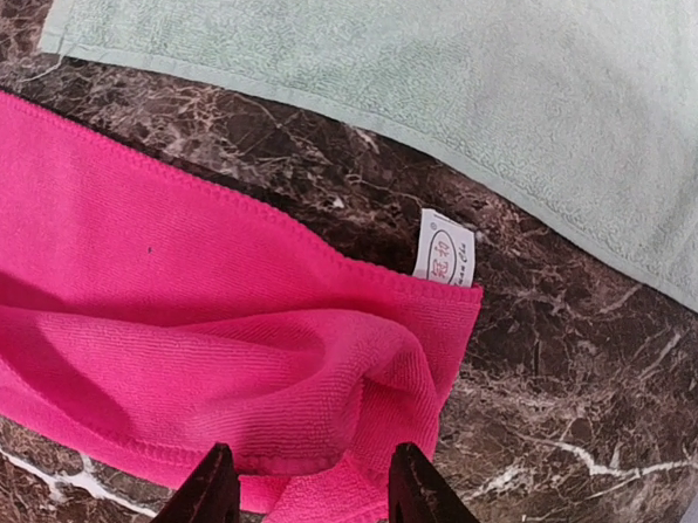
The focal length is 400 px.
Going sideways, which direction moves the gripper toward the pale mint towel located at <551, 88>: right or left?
Right.

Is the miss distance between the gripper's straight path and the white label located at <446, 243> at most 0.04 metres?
No.

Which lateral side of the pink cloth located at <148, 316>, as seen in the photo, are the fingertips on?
Right.

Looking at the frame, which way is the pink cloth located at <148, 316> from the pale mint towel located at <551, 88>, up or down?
Down.

